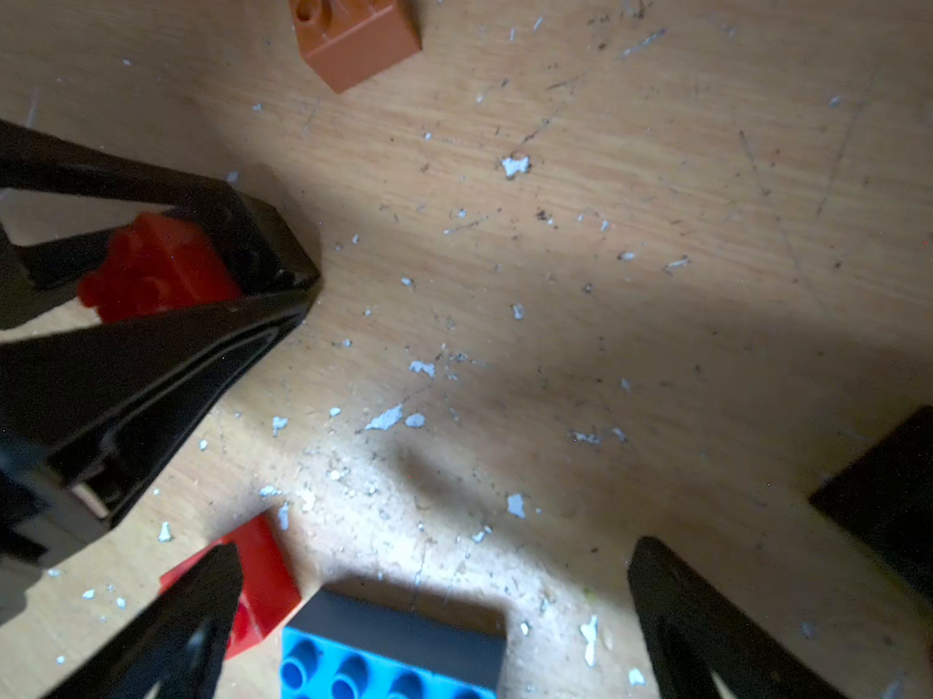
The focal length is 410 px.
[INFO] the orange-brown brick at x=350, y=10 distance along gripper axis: 76 mm
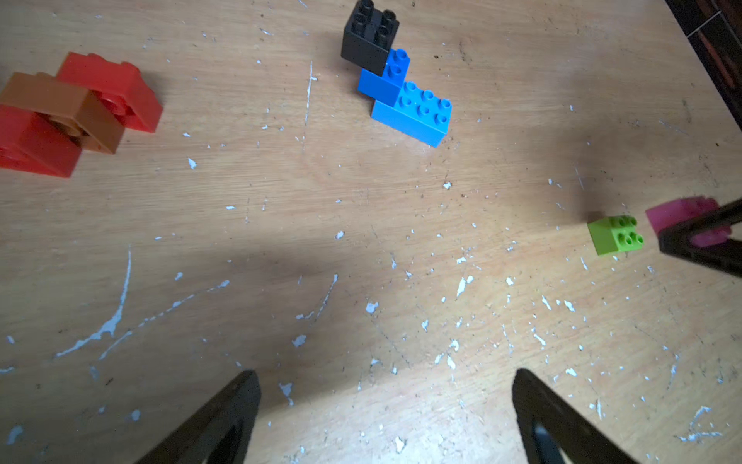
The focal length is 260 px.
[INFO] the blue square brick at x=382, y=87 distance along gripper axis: 157 mm
